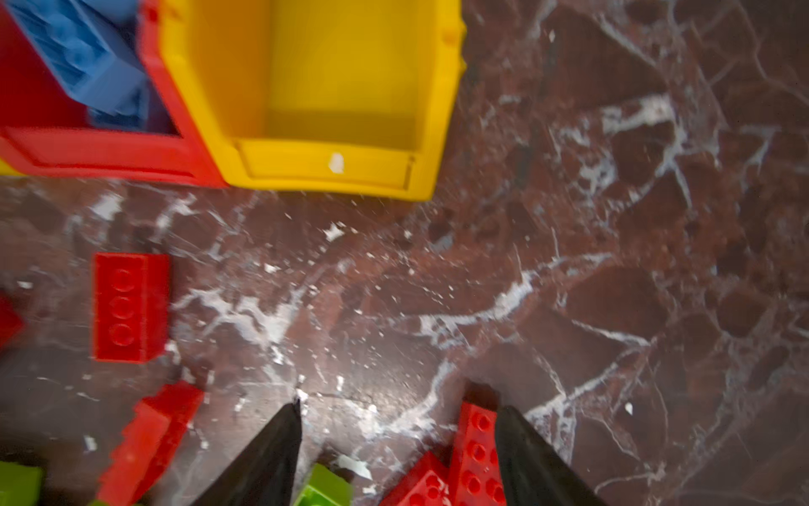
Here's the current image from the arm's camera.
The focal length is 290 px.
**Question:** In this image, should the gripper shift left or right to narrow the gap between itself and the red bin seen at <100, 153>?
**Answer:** Left.

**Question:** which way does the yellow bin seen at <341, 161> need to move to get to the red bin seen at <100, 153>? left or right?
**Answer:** Left.

